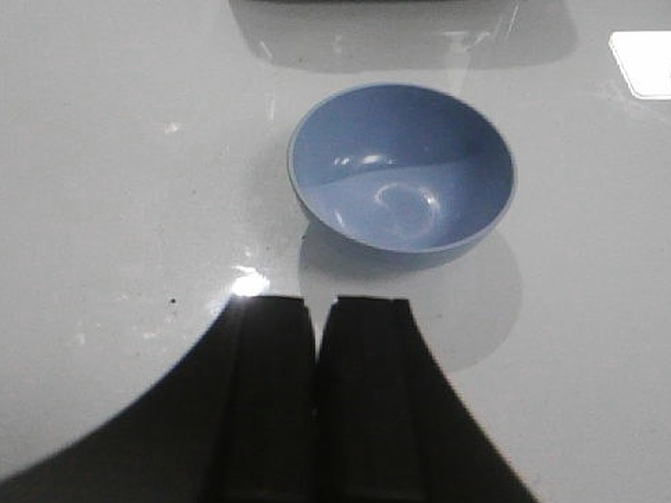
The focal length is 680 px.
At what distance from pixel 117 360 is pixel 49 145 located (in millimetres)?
181

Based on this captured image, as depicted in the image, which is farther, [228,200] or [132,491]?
[228,200]

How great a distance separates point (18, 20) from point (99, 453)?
57.3 cm

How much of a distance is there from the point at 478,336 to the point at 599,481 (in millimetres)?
93

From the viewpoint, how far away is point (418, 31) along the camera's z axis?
22.18 inches

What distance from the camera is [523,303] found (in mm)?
416

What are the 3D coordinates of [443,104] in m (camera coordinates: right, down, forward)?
(0.071, -0.096, 0.441)

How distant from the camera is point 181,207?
17.52 inches

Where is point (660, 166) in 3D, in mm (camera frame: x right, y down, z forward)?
(228, -60, 482)

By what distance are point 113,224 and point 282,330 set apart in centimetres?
35.7

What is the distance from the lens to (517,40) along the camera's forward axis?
1.836ft

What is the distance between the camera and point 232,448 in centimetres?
8.2

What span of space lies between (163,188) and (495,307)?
228 mm

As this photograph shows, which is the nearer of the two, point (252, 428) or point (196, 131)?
point (252, 428)

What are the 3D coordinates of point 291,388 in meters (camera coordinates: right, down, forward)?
(-0.006, 0.018, 0.093)

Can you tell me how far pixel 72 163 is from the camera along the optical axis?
0.463 meters

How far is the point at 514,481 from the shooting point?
0.079 m

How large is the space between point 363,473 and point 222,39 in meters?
0.519

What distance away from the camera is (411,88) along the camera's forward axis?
441mm

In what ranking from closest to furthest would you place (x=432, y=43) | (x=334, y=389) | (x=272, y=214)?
1. (x=334, y=389)
2. (x=272, y=214)
3. (x=432, y=43)

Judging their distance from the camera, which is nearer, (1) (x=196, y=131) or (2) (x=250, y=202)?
(2) (x=250, y=202)

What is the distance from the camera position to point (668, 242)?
0.444m

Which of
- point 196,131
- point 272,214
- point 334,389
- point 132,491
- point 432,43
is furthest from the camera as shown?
point 432,43
